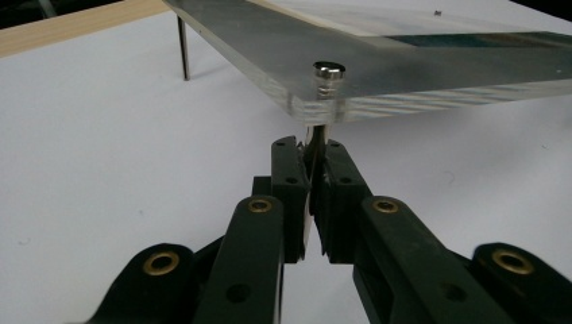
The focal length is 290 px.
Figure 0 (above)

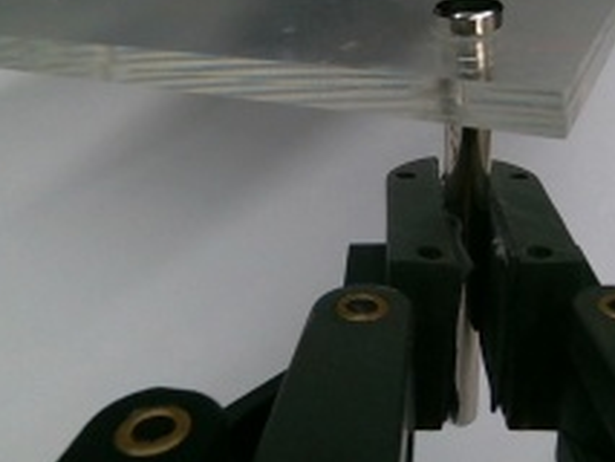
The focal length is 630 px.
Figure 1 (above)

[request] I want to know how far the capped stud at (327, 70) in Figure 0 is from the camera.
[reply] 8.8 cm
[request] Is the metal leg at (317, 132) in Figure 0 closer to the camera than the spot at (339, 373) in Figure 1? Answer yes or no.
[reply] No
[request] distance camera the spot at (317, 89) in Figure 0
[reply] 8.5 cm
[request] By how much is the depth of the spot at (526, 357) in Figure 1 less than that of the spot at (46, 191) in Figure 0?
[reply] 10.5 cm
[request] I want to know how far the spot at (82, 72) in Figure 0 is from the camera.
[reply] 26.2 cm
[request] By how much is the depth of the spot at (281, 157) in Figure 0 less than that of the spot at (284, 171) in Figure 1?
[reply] 12.7 cm
